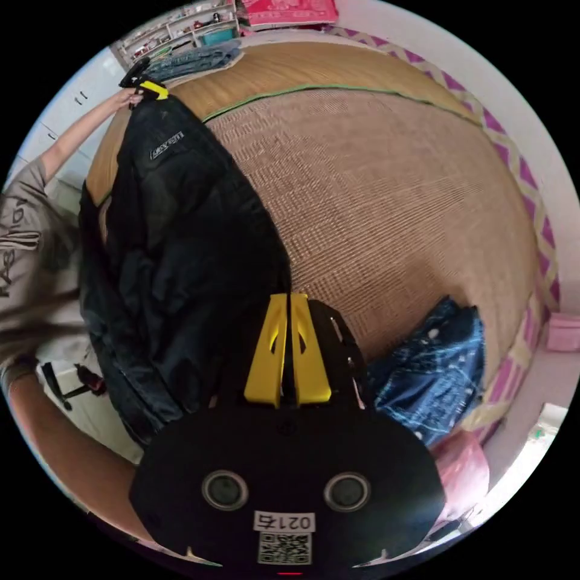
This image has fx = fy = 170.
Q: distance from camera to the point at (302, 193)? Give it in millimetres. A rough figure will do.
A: 276
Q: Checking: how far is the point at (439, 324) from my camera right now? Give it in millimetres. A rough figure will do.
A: 251
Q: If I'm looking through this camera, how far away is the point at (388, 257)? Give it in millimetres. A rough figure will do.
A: 280
